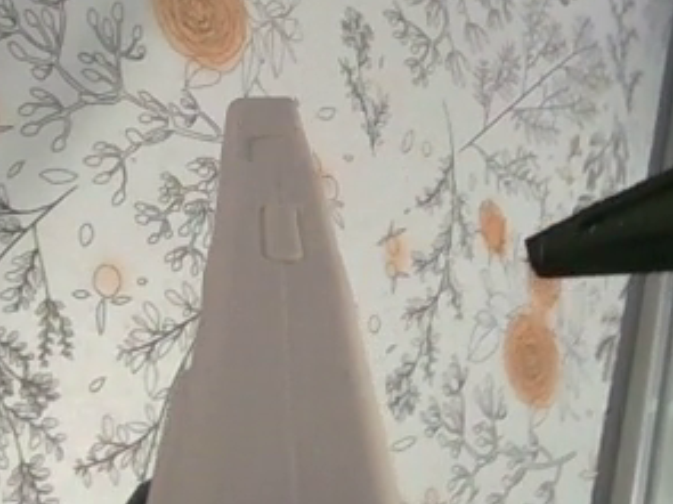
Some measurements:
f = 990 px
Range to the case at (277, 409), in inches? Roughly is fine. 3
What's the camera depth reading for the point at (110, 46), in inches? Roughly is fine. 11
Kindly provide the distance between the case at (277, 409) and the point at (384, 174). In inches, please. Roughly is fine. 12
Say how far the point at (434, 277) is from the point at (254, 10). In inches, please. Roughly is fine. 5
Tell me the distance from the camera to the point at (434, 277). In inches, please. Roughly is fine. 15
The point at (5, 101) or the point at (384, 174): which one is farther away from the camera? point at (384, 174)
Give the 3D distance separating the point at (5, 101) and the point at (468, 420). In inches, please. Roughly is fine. 8
